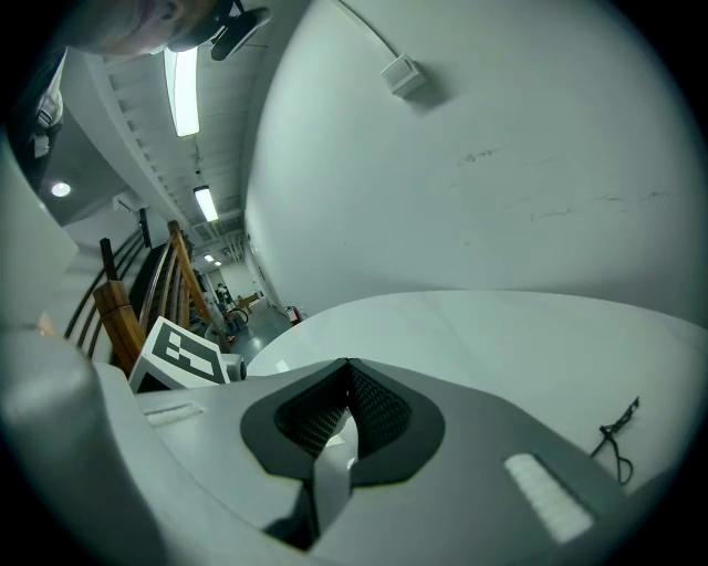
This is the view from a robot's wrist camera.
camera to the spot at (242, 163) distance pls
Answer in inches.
66.4 inches.
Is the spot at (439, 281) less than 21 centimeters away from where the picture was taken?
No.
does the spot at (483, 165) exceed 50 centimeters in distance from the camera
No.
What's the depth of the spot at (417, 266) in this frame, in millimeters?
490 millimeters.
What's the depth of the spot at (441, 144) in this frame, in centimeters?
29.2 centimeters.
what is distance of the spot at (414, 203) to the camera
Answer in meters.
0.416 meters.
